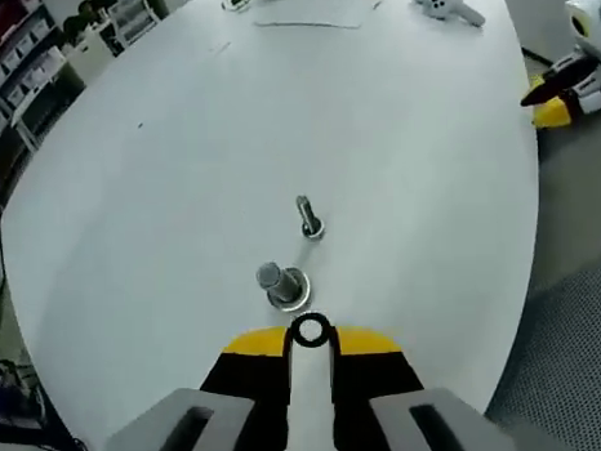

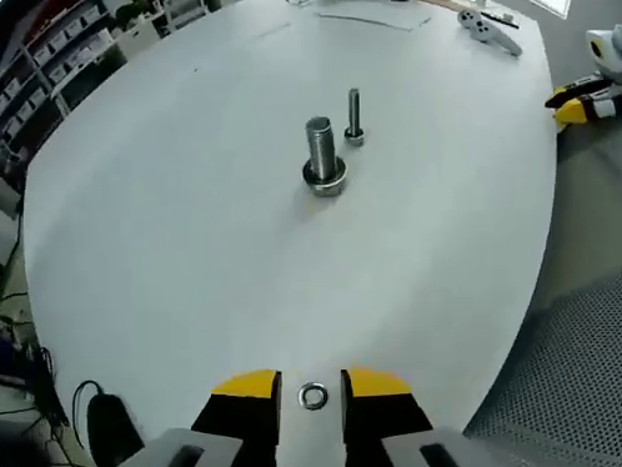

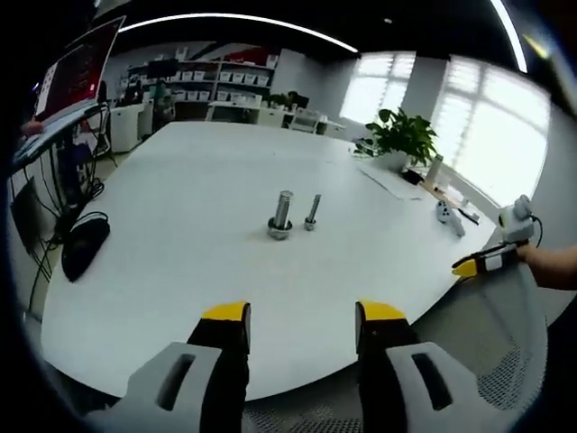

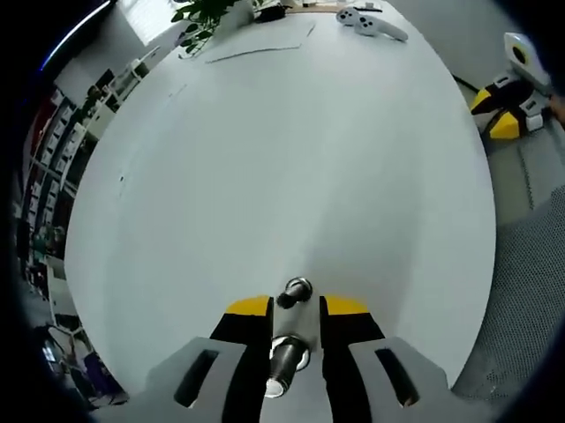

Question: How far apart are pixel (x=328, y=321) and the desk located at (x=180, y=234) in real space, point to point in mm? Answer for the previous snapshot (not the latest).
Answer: 223 millimeters.

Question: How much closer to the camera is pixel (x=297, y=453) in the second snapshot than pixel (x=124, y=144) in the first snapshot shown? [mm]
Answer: 260 millimeters.

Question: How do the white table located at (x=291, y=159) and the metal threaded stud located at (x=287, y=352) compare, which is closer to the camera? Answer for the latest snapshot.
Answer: The metal threaded stud.

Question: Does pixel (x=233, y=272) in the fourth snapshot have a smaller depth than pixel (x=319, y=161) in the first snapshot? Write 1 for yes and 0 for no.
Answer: 1

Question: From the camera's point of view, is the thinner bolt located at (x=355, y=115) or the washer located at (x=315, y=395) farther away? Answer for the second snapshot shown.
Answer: The thinner bolt.

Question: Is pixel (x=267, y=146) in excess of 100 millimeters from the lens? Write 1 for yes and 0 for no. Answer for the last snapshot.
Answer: 1

